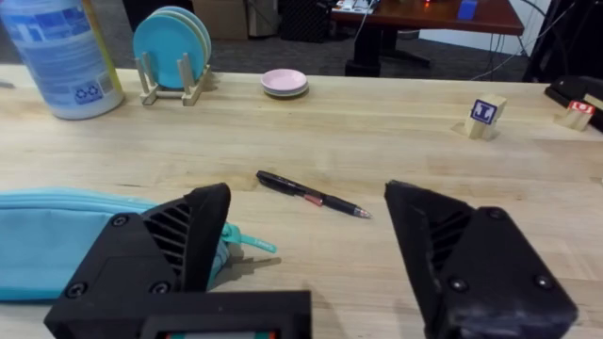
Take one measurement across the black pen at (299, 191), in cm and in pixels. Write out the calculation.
True size: about 14.3 cm
Endpoints: (255, 175), (369, 217)
Apparent size = sqrt((369 - 255)^2 + (217 - 175)^2) = 121 px
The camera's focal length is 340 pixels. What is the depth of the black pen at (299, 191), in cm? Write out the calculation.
Depth = focal length * true size / apparent size = 340 * 14.3 / 121 = 40.2 cm
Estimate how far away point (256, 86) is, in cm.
61.1
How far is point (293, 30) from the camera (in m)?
3.098
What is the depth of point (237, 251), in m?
0.342
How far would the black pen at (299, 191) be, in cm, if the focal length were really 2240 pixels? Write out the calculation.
Depth = focal length * true size / apparent size = 2240 * 14.3 / 121 = 264.7 cm
